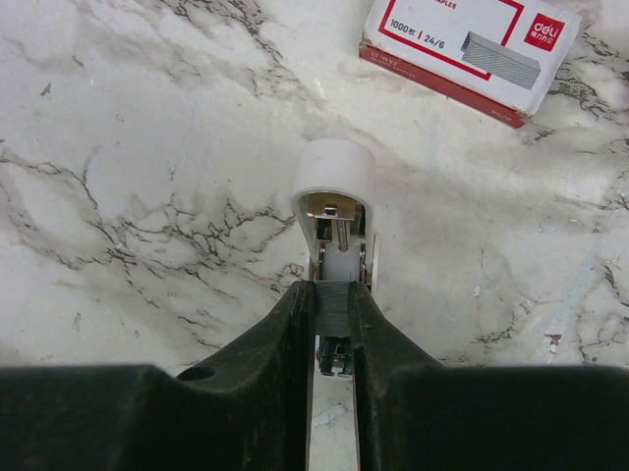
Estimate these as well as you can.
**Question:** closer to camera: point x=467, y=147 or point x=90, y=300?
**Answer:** The nearer one is point x=467, y=147.

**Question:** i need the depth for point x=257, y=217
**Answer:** Its depth is about 18.4 cm.

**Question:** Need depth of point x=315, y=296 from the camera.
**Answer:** Estimated at 14.5 cm.

